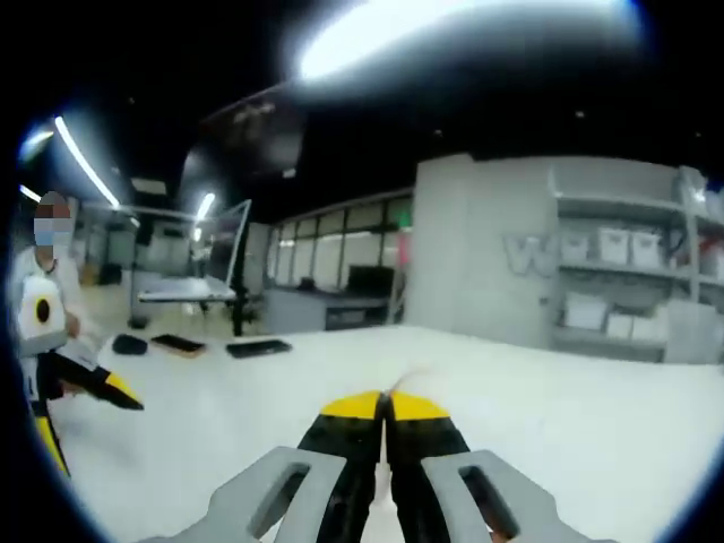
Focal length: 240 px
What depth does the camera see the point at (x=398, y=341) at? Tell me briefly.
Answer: 2.8 feet, roughly.
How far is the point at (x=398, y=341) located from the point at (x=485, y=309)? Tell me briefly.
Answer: Straight line: 6.5 feet.
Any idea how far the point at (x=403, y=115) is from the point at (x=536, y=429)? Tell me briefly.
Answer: approx 10.3 feet
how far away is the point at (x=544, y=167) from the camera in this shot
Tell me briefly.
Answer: 7.1 feet or so.
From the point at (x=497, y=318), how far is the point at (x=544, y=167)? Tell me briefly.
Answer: Close to 6.4 feet.
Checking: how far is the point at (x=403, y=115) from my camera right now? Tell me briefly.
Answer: Estimated at 8.0 feet.
